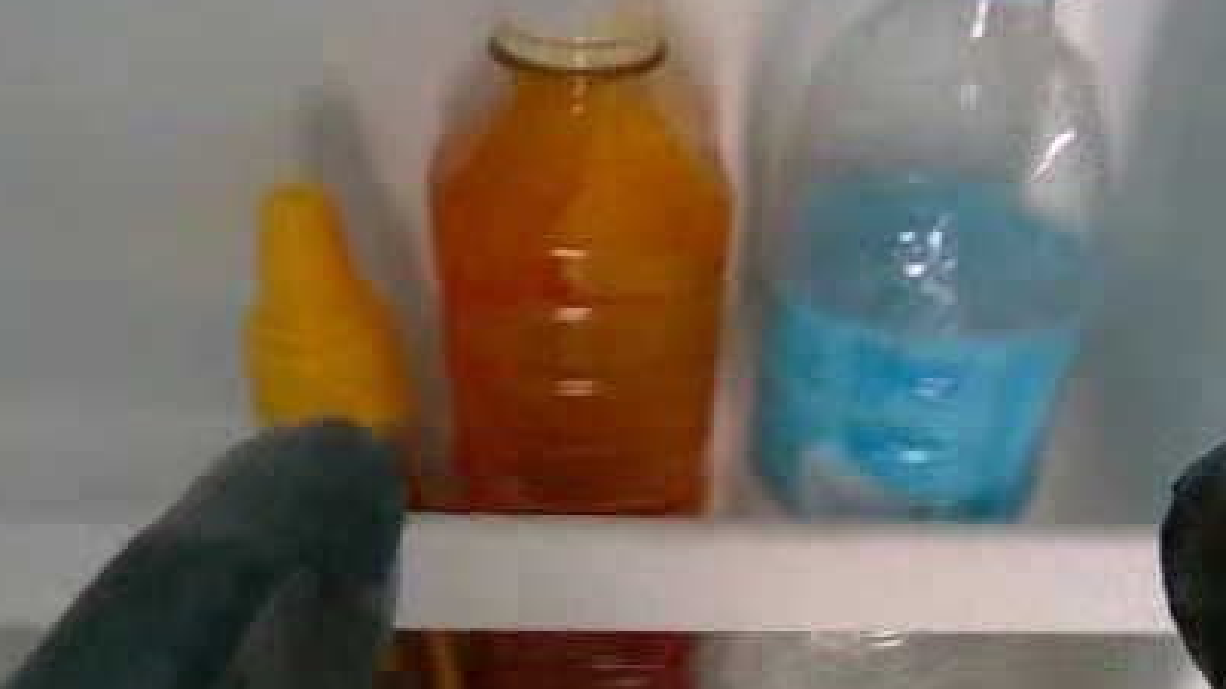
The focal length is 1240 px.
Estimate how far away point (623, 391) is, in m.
0.27
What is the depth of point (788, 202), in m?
0.26
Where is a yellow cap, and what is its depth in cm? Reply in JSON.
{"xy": [324, 342], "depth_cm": 26.1}
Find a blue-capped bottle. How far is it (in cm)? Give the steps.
Position in the image: (940, 181)
Endpoints: (780, 171), (1105, 201)
Size in the image = sqrt((1105 - 780)^2 + (201 - 171)^2) = 326 px
Real size ≈ 6.5 cm
Depth = focal length * real size / size in the image = 1240 * 6.5 / 326 = 24.7 cm
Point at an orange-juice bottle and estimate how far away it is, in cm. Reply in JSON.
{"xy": [580, 211], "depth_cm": 24.3}
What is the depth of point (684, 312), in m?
0.26
